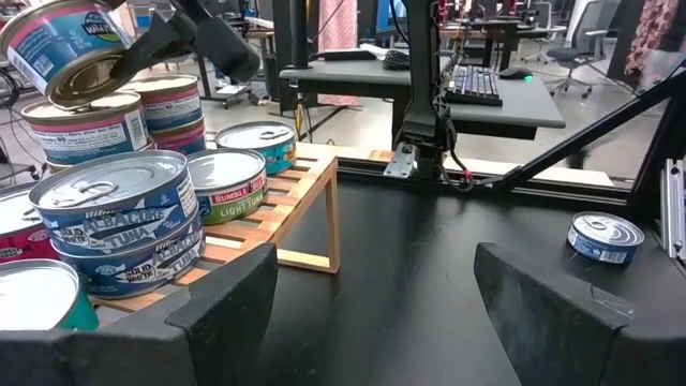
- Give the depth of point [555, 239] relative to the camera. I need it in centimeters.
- The depth is 52.8 centimeters.
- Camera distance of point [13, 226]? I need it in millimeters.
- Roughly 221 millimeters from the viewpoint.
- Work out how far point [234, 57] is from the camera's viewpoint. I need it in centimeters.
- Somewhere near 26.0 centimeters.
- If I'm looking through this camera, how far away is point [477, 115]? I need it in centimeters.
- It's 89.2 centimeters away.
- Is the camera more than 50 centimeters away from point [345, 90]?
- yes
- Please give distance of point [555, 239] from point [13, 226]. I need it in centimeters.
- Close to 61.9 centimeters.
